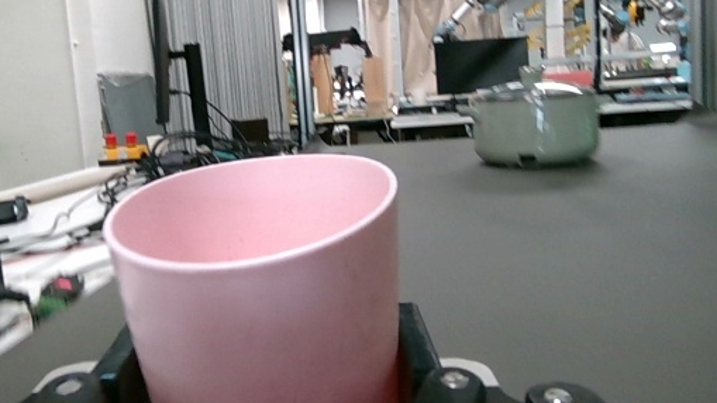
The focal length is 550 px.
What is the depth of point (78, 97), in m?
2.52
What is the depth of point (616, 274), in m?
0.49
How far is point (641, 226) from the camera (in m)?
0.63
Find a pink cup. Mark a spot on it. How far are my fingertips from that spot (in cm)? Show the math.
Where the fingertips would meet: pixel (280, 351), depth ≈ 16.4 cm
Pink cup: pixel (261, 279), depth ≈ 9.6 cm
Ahead = object depth - fingertip depth = 9.6 - 16.4 = -6.8 cm
Right of the fingertips ≈ 0.1 cm
Down from the fingertips ≈ -3.9 cm
Distance = √(ahead² + right² + down²) = √((-6.8)² + 0.1² + (-3.9)²) = 7.8 cm
